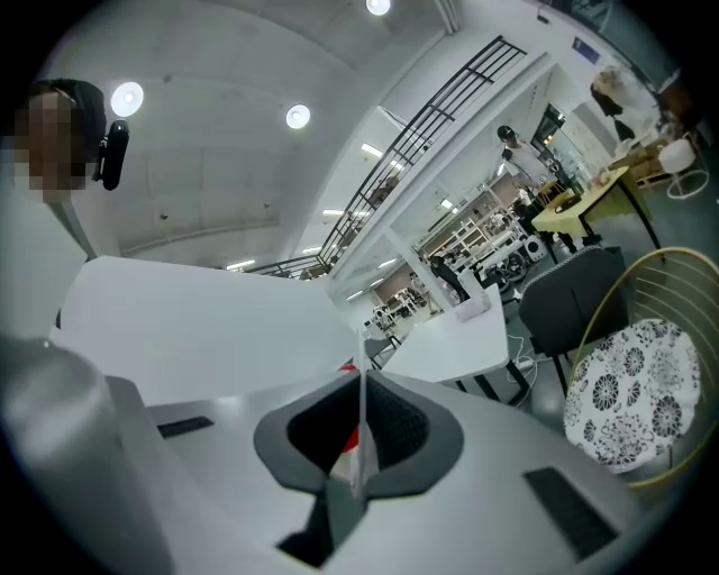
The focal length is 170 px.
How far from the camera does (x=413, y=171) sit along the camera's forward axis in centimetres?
287.6

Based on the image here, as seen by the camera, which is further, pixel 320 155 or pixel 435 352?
pixel 320 155

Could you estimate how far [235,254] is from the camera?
5.45 m

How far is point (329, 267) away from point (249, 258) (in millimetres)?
3592

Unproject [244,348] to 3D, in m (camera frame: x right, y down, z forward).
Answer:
(-1.299, 0.677, 1.581)

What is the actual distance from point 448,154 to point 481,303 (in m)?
3.28

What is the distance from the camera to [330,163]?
4.33 metres

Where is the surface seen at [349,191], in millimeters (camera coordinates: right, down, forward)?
(-511, -3815, 6222)

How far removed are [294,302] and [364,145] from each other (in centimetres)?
542.1

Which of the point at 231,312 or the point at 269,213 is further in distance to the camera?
the point at 269,213

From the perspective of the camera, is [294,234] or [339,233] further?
[294,234]

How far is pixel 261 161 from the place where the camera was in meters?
3.39

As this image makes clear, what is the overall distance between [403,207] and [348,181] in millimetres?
3611

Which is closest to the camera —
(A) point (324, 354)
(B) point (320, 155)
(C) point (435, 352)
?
(C) point (435, 352)

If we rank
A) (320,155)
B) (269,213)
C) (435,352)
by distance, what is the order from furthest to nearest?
(269,213), (320,155), (435,352)

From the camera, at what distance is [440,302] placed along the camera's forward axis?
3.35m

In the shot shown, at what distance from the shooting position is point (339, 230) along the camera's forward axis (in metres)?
4.83

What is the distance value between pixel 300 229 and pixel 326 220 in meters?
1.43

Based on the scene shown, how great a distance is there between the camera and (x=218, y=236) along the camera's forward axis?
4395mm

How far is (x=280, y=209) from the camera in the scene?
5.12m

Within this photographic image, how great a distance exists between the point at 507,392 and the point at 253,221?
6.84 metres

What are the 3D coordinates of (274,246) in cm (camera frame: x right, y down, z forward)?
(-360.0, -166.2, 638.0)

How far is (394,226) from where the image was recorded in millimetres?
3795
